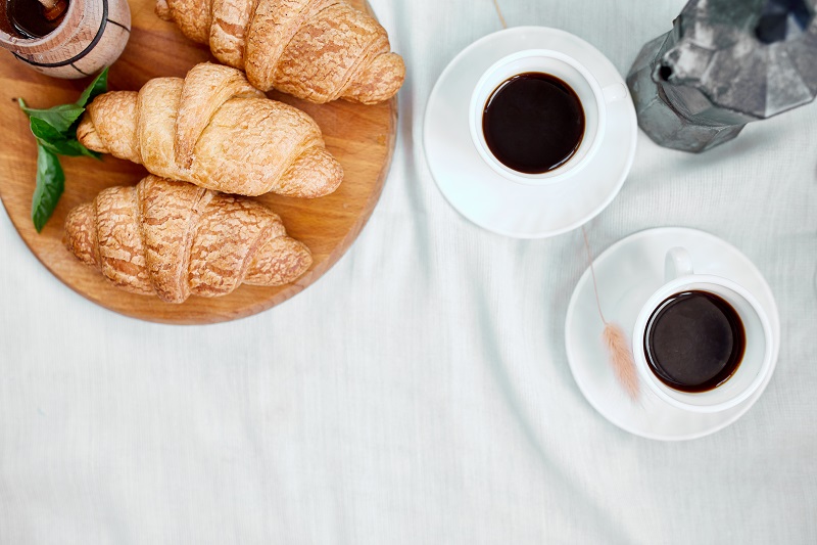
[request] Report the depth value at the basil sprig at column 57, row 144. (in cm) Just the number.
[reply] 51
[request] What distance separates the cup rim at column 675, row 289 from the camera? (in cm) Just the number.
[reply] 50
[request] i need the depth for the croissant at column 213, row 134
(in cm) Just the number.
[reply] 49
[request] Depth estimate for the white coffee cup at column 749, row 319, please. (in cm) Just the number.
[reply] 51
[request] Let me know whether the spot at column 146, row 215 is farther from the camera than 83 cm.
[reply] No
